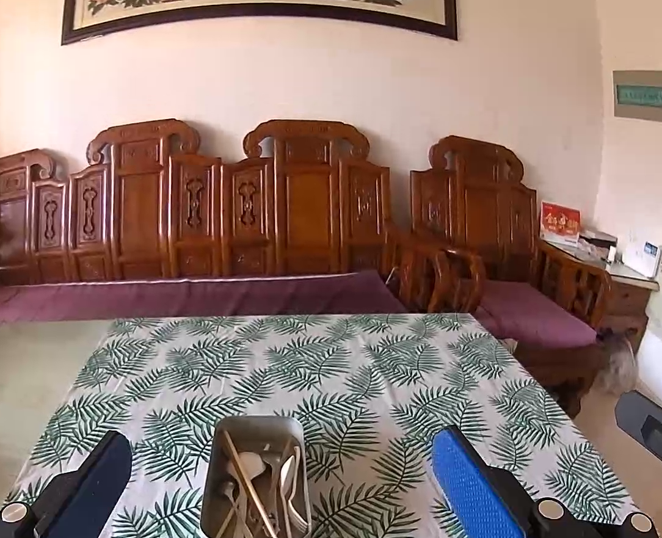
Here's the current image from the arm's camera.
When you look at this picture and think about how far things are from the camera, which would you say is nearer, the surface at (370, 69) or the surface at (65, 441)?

The surface at (65, 441)

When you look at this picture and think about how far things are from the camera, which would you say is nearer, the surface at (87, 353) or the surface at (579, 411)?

The surface at (87, 353)

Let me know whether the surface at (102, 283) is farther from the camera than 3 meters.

No

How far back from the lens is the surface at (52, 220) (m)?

Roughly 1.34 meters

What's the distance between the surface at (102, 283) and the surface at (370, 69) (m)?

Roughly 1.45 meters

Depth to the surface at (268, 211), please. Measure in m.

Roughly 1.50 meters

